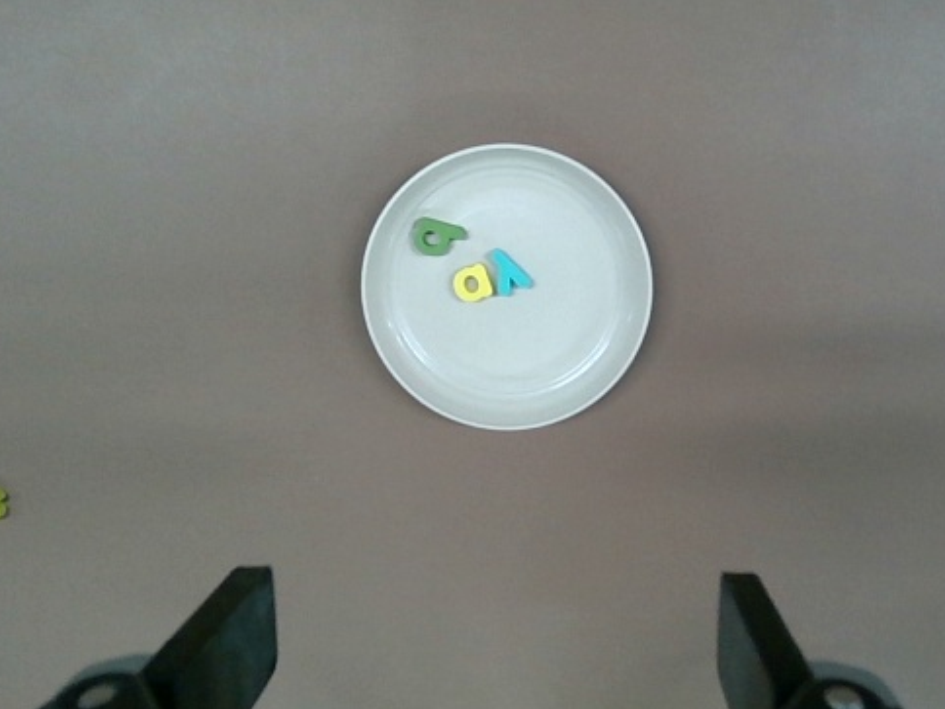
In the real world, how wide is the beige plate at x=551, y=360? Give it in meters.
0.199 meters.
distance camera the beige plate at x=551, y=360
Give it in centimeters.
54.6 centimeters.
